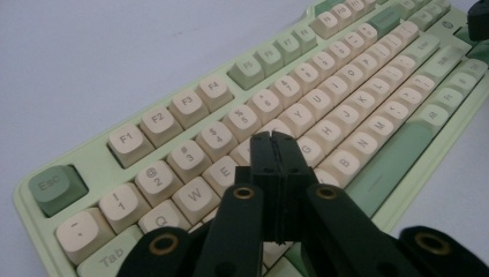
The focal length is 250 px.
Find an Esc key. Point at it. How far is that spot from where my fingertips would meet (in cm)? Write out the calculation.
Where the fingertips would meet: at (266, 155), depth ≈ 11.4 cm
Esc key: at (55, 188), depth ≈ 11.3 cm
Forward = object depth - fingertip depth = 11.3 - 11.4 = -0.1 cm
Right of the fingertips ≈ -9.6 cm
Down from the fingertips ≈ 1.5 cm
Distance = √(forward² + right² + down²) = √((-0.1)² + (-9.6)² + 1.5²) = 9.7 cm
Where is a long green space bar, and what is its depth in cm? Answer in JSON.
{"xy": [393, 157], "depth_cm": 14.0}
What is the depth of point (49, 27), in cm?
23.7
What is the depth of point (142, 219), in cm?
11.4
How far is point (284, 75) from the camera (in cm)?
17.3
